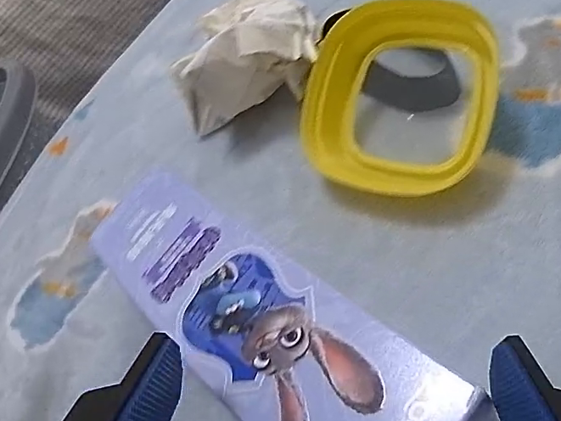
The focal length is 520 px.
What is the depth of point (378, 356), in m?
0.121
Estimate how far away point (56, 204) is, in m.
0.263
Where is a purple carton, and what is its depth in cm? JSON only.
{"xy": [352, 407], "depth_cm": 11.6}
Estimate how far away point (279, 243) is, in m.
0.192
